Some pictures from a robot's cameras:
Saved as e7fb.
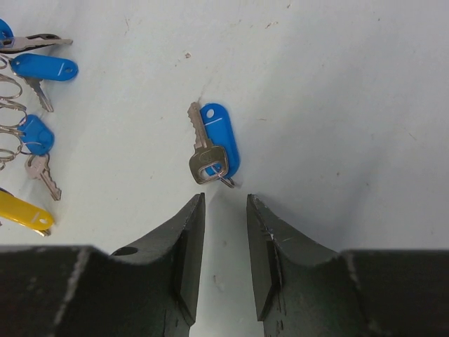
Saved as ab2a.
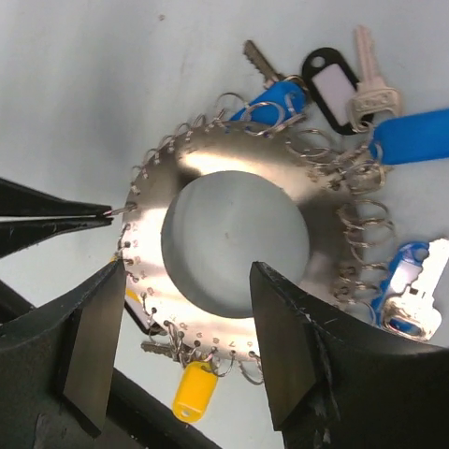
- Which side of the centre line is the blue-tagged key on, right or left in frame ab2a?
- Right.
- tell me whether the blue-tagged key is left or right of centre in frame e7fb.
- Left.
